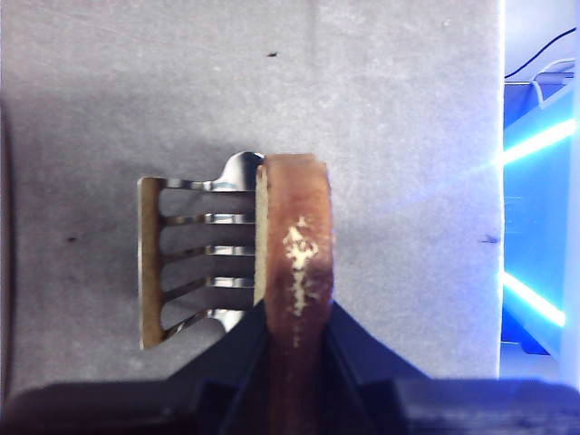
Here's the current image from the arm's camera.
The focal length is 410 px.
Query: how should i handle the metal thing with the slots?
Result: gently, by its outer edge
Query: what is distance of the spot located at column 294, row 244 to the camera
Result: 93 millimetres
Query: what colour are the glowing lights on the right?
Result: they're bright blue.
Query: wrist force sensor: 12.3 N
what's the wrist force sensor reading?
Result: it's reading 12.3 N.
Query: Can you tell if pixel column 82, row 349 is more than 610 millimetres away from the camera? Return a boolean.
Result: false
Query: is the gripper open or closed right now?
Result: it looks closed around the brown thing.
